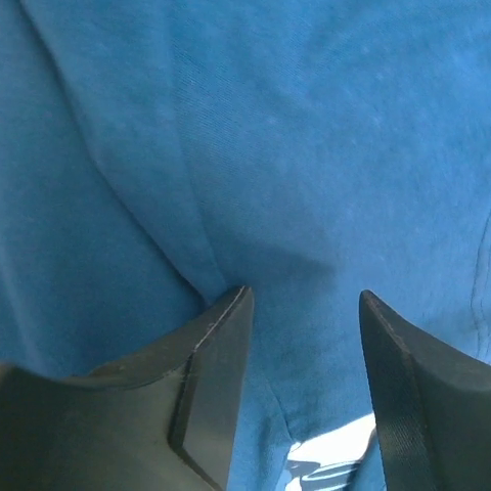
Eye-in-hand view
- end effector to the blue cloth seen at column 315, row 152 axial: 1.7 in
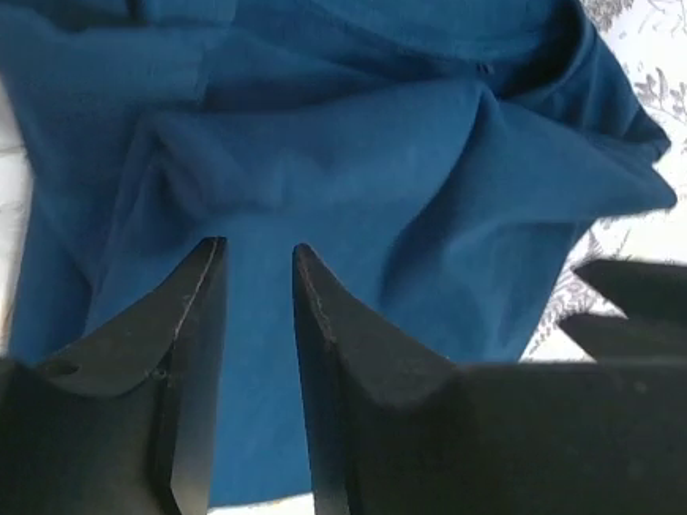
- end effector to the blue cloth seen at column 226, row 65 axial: 2.1 in
